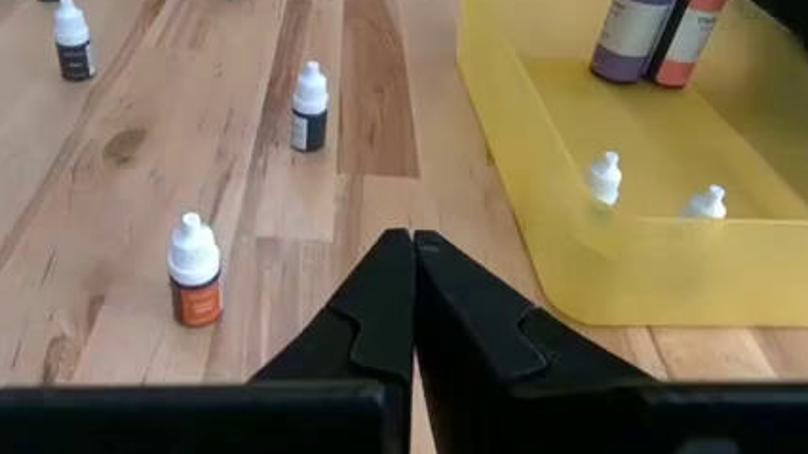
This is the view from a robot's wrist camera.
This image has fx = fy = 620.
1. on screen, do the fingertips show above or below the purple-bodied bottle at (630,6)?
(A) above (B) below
(B) below
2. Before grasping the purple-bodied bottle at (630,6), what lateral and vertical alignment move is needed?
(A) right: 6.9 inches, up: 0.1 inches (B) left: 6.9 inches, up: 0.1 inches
(A) right: 6.9 inches, up: 0.1 inches
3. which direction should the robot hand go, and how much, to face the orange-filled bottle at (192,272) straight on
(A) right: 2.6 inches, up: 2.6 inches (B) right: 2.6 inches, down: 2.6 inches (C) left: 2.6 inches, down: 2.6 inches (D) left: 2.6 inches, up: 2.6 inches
(C) left: 2.6 inches, down: 2.6 inches
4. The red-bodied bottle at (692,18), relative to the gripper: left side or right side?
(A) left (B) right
(B) right
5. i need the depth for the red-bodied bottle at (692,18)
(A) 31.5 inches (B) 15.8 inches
(B) 15.8 inches
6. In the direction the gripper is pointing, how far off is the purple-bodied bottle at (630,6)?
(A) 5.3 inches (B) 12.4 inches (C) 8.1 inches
(B) 12.4 inches
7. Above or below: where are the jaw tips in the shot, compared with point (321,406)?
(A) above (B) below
(A) above
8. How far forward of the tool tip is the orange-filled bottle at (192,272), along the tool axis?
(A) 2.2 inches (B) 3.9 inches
(B) 3.9 inches
